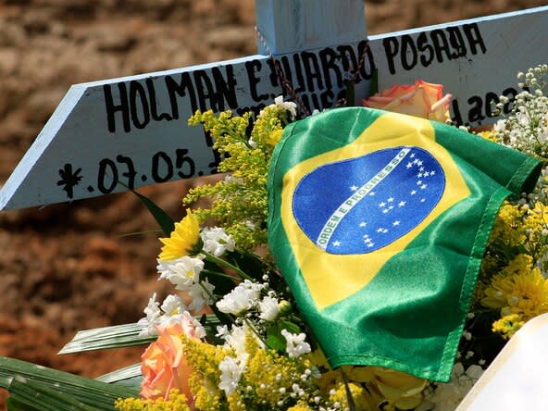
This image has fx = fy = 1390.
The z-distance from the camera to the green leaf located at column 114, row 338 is 104.9 cm.
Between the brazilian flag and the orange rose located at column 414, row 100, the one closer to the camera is the brazilian flag.
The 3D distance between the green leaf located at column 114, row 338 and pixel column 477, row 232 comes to 32.9 cm.
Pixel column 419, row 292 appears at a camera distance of 84.0 cm.
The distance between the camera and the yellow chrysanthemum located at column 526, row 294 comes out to 86.1 cm.
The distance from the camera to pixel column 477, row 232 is 86.5 cm.
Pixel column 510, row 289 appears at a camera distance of 86.3 cm.
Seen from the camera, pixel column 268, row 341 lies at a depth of 86.9 cm.
